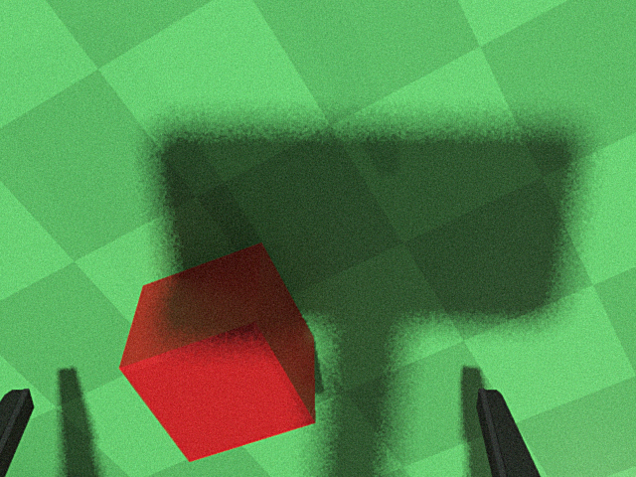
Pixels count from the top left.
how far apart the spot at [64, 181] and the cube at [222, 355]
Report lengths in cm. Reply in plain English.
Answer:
Estimated: 3.7 centimetres.
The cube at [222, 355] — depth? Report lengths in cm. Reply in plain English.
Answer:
It's 11.1 centimetres away.
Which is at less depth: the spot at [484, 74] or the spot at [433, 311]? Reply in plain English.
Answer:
the spot at [484, 74]
